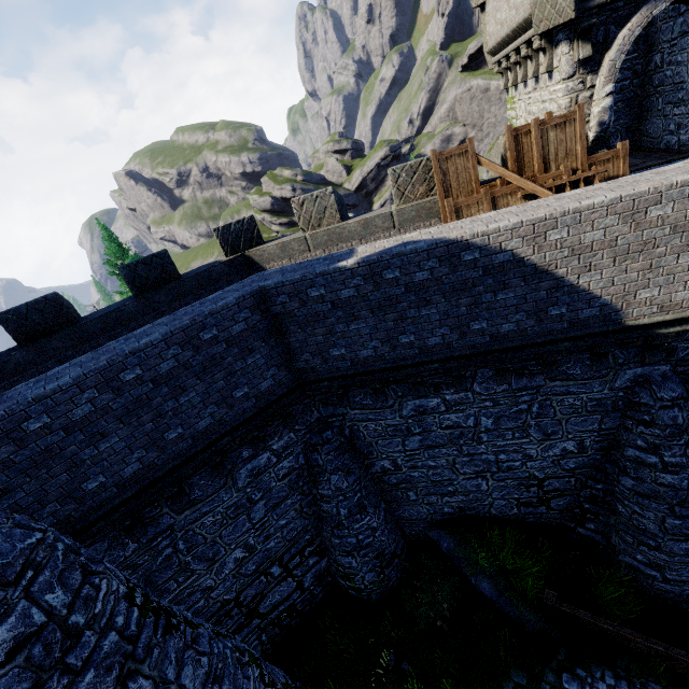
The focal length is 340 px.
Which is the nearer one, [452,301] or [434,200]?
[452,301]

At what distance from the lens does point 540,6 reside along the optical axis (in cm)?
780

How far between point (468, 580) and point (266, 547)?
632cm

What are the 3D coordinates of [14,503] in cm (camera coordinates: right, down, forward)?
(-547, 263, 571)

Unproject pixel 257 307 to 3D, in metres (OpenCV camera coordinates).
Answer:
(-1.85, -0.79, 7.34)

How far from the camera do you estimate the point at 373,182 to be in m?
62.2

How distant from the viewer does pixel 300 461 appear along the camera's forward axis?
9703 millimetres

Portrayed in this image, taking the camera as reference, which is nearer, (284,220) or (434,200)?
(434,200)

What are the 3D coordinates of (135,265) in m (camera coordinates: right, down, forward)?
(-5.82, -2.20, 9.57)

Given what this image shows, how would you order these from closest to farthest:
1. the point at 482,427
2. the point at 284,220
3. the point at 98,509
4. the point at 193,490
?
the point at 98,509
the point at 193,490
the point at 482,427
the point at 284,220

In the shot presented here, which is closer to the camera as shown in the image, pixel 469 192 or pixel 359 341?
pixel 359 341

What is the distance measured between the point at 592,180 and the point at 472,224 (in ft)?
16.2

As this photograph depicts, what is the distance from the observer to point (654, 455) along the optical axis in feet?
26.6

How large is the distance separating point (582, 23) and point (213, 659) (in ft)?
50.1

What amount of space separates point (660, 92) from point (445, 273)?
11024 mm

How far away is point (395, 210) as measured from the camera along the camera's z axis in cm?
990

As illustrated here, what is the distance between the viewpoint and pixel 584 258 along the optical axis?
20.3 ft

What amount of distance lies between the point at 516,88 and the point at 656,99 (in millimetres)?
4284

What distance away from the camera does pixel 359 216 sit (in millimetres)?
10523

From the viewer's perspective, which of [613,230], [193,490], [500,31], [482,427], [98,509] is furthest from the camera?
[500,31]

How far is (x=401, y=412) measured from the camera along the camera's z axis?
30.3ft

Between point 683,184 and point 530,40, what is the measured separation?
6.55m

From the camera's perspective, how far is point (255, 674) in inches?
290
